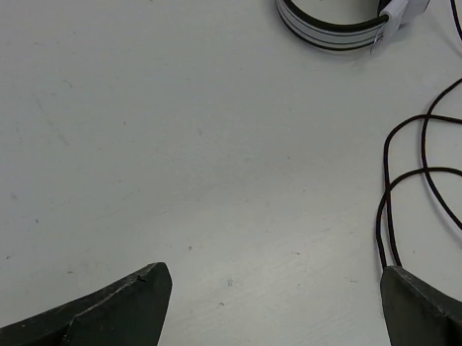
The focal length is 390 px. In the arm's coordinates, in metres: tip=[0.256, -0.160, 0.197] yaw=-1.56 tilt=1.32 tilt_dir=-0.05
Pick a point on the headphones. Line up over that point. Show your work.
Headphones: pixel (352, 36)
Going straight down, the gripper lands at: (231, 341)
Error right in the image ≈ 0.105 m
Error up in the image ≈ 0.321 m
Image right, in the arm's axes = (cos(yaw), sin(yaw)) = (cos(-1.56), sin(-1.56)) = (0.011, -1.000)
Image up, in the arm's axes = (-sin(yaw), cos(yaw)) = (1.000, 0.011)
Move = error right * image right + error up * image up = 0.105 * (0.011, -1.000) + 0.321 * (1.000, 0.011) = (0.322, -0.101) m
Goal = tip + move = (0.256, -0.160) + (0.322, -0.101) = (0.578, -0.261) m
Length of the move = sqrt(0.322^2 + (-0.101)^2) = 0.337 m
Already lined up (within 0.02 m)? 0.337 >= 0.02, so no
